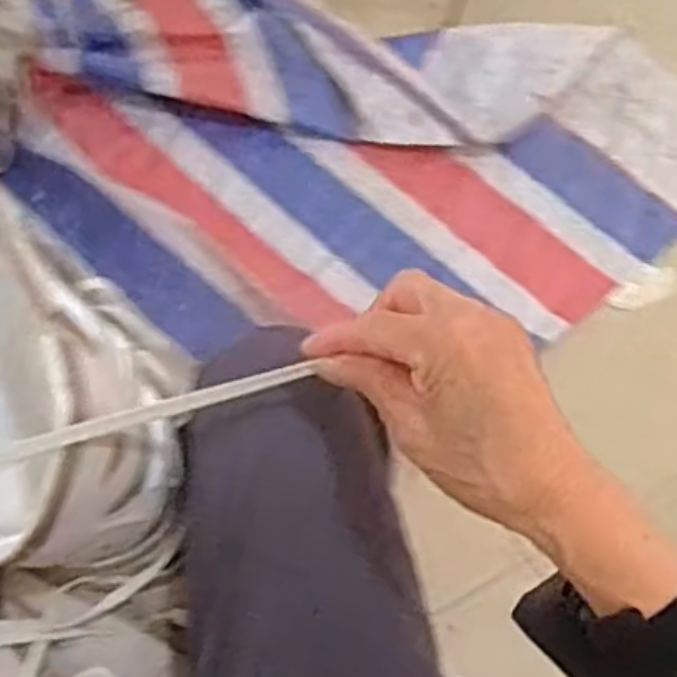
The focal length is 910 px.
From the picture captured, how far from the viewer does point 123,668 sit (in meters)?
0.500

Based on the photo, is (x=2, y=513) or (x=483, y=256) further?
(x=483, y=256)

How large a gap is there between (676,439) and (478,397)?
716 millimetres

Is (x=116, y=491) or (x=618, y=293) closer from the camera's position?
(x=116, y=491)

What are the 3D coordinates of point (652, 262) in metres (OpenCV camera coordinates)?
(0.342, -0.077, 1.048)

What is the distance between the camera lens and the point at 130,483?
1.458 ft

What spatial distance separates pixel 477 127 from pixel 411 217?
5.48 inches

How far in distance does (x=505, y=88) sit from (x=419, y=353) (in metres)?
0.820

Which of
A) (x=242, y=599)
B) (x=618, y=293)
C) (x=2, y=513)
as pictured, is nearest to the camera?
(x=242, y=599)

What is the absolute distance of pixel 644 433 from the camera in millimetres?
986

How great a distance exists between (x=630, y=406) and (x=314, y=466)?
63.7 centimetres

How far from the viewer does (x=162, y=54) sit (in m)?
1.114

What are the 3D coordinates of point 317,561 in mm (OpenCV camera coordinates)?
(-11, 111, 440)

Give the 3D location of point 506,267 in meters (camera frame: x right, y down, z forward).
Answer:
(0.184, -0.073, 1.042)

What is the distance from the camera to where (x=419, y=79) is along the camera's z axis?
1.103 metres

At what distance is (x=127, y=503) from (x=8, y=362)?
15.3cm

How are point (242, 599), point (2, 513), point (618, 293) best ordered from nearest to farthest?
point (242, 599) → point (2, 513) → point (618, 293)

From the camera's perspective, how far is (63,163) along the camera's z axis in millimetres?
1025

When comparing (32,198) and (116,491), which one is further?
(32,198)

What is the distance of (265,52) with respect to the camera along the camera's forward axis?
1119 millimetres

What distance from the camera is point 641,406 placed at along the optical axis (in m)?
0.994

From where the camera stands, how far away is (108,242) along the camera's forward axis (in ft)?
3.334

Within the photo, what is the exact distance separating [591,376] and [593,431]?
58 millimetres
